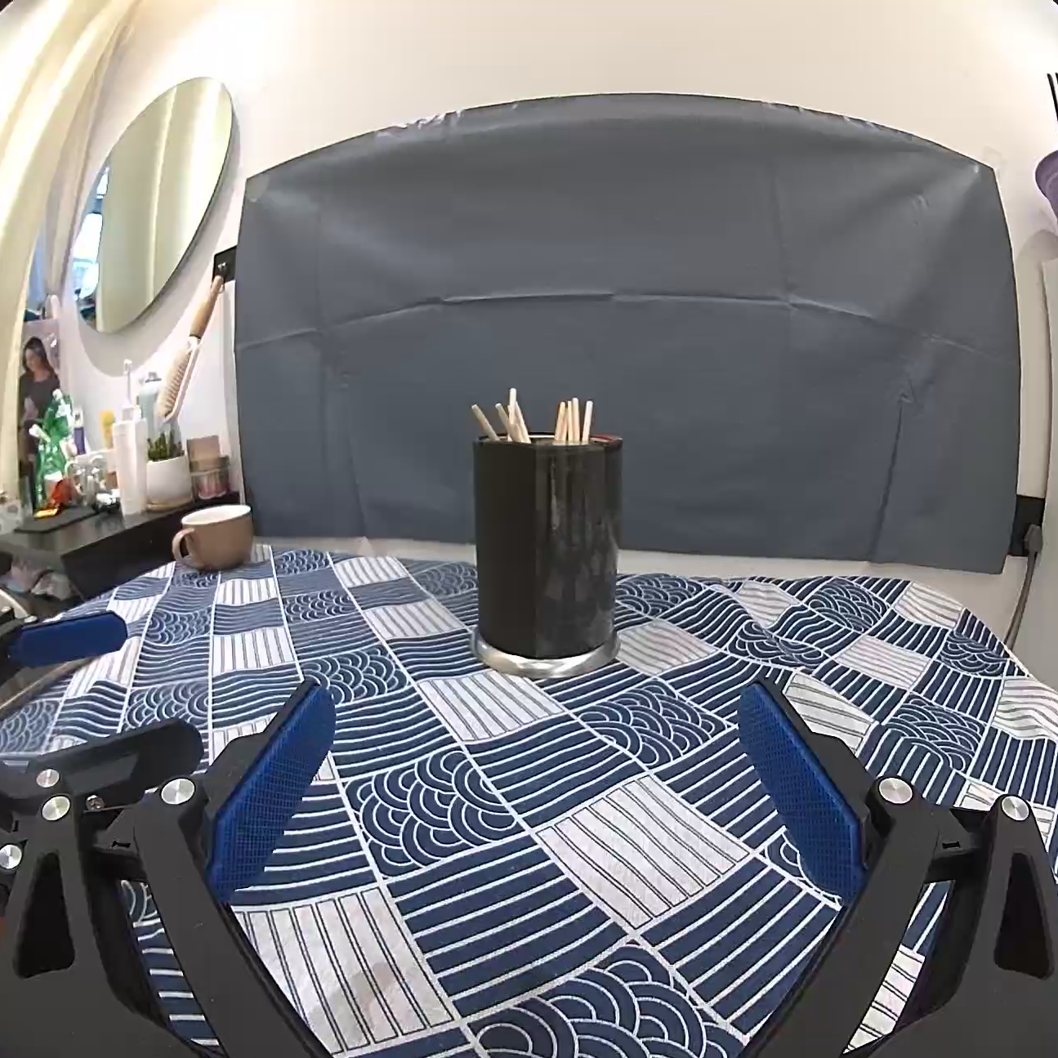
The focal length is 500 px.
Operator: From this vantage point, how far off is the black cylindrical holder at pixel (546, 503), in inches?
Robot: Estimated at 12.9 in.
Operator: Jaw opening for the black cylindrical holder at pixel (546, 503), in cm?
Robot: Approximately 9.8 cm.
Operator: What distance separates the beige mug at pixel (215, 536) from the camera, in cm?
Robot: The beige mug at pixel (215, 536) sits about 52.3 cm away.
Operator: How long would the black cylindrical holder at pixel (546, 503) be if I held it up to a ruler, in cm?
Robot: Looks like 16.3 cm.
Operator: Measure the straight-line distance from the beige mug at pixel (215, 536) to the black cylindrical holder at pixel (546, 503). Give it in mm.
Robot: Best guess: 439 mm.
